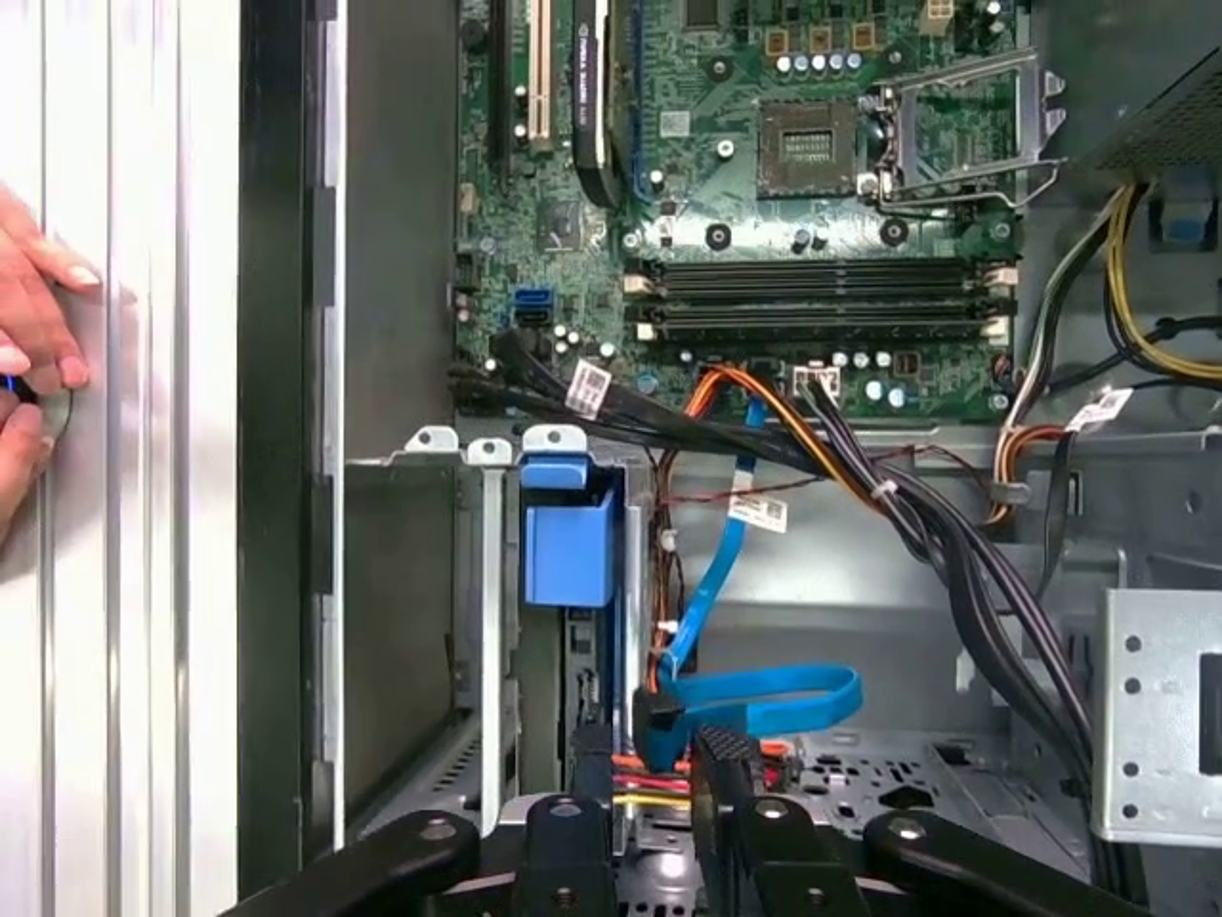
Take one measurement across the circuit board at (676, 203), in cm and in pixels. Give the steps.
True span ≈ 24.2 cm
Opposite edges: (461, 198), (1011, 212)
Apparent span = sqrt((1011 - 461)^2 + (212 - 198)^2) = 550 px
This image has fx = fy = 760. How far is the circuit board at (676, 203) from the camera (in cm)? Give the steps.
Depth = focal length * true span / apparent span = 760 * 24.2 / 550 = 33.4 cm
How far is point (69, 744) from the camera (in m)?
0.403
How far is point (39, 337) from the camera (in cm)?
36.9
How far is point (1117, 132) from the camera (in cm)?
25.8
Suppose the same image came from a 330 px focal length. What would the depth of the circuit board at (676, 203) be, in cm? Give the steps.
Depth = focal length * true span / apparent span = 330 * 24.2 / 550 = 14.5 cm
